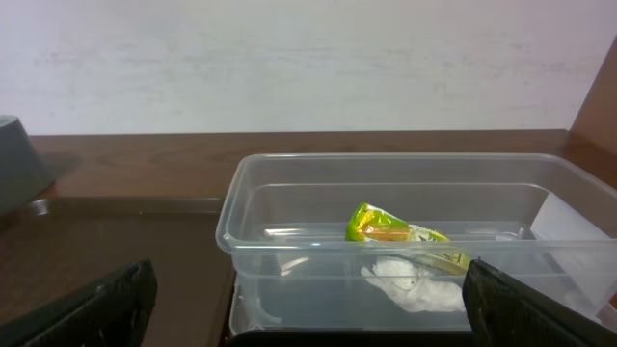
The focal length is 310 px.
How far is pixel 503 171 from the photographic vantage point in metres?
0.32

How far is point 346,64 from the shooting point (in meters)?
0.57

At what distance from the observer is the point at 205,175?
1.539ft

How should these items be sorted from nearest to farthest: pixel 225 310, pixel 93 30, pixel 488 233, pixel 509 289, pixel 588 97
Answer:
pixel 509 289 < pixel 225 310 < pixel 488 233 < pixel 93 30 < pixel 588 97

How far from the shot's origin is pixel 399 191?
0.33 metres

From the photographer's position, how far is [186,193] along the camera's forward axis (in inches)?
16.94

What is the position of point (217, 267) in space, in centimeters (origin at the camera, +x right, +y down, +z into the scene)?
(-8.8, 9.6, 31.3)

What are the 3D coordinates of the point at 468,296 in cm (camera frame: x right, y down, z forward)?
(4.9, 3.7, 9.3)

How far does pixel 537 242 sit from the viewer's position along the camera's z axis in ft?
0.68

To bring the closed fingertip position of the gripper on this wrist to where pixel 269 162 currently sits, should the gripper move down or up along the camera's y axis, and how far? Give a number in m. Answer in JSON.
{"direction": "up", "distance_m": 0.044}

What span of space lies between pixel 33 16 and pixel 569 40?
0.93 metres

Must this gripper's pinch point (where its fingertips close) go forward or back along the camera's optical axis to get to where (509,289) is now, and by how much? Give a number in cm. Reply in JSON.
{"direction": "back", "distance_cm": 2.0}

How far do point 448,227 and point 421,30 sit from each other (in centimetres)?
36.4

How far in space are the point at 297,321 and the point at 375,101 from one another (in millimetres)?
452

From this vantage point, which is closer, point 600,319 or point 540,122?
point 600,319

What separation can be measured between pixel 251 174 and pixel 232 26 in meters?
0.36

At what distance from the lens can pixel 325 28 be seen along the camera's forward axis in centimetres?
53.7

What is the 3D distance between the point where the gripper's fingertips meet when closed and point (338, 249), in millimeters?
116

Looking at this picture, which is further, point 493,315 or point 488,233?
point 488,233

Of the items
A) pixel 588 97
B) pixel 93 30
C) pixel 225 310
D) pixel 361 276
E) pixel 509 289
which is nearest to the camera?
pixel 509 289

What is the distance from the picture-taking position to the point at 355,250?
209 mm

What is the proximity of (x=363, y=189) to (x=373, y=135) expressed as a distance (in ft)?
0.95

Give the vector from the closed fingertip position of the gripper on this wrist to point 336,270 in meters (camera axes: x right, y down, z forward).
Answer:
(0.023, 0.037, 0.134)

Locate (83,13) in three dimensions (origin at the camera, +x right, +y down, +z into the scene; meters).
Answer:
(-0.374, -0.266, 0.521)

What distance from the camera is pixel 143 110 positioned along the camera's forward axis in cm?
60.2

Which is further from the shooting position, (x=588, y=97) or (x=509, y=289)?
(x=588, y=97)

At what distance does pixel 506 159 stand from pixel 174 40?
20.99 inches
